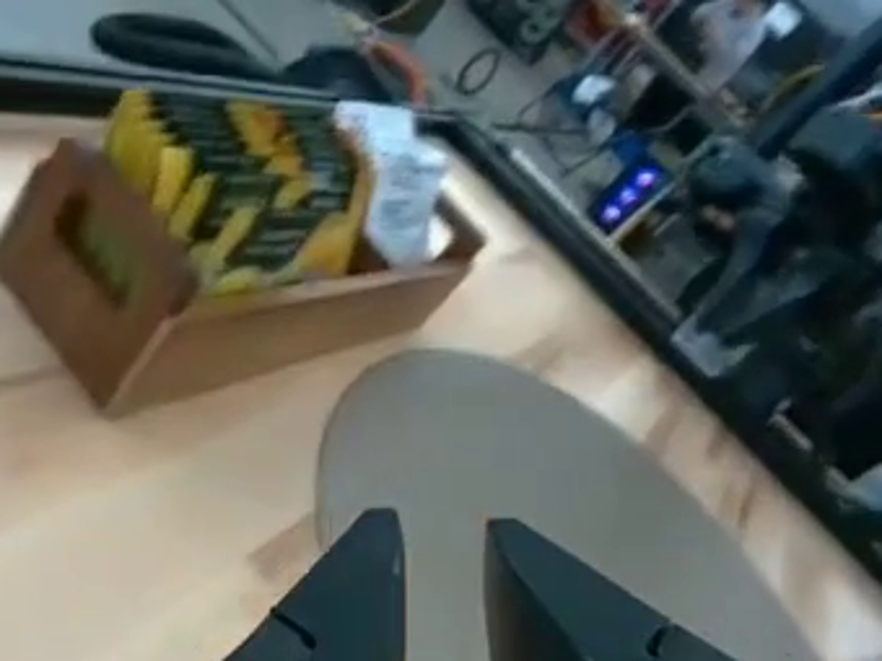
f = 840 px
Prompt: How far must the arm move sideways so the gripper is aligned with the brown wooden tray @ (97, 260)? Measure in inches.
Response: About 4.0 in left.

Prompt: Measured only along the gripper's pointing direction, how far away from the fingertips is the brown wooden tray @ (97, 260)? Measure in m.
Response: 0.172 m along the approach axis.

